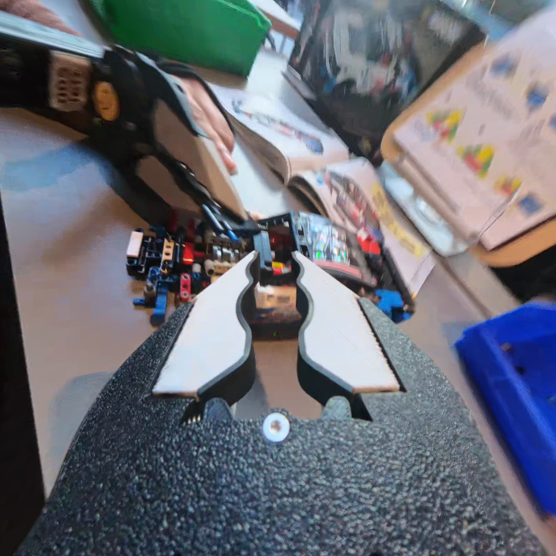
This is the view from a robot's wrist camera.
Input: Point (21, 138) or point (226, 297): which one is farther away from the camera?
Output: point (21, 138)
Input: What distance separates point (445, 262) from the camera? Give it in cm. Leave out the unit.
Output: 47.9
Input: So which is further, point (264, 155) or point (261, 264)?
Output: point (264, 155)
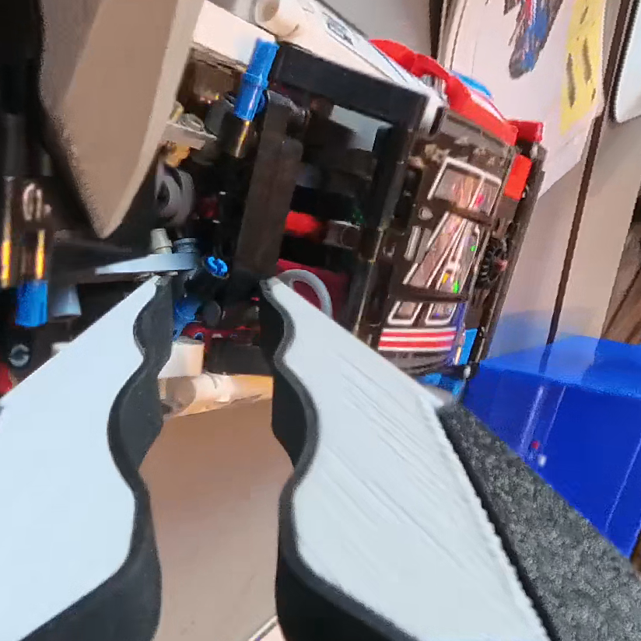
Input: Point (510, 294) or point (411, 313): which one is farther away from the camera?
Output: point (510, 294)
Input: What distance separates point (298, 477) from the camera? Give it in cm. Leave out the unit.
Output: 8.7
